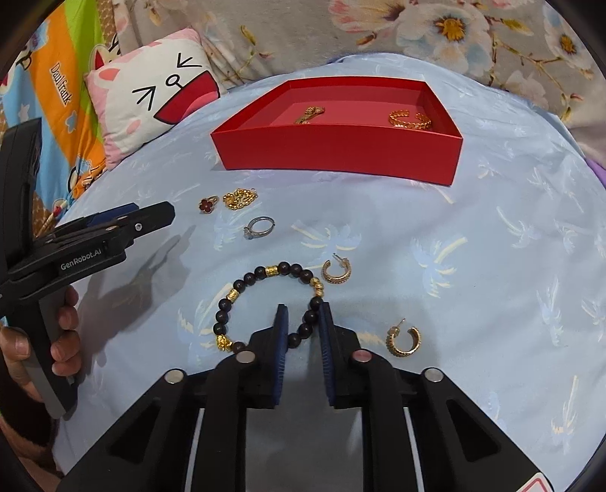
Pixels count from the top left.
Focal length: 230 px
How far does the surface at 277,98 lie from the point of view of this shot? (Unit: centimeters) Approx. 31.7 cm.
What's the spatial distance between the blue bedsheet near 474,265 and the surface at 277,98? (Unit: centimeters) Approx. 35.8 cm.
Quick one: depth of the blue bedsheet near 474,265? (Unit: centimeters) Approx. 12.7 cm.
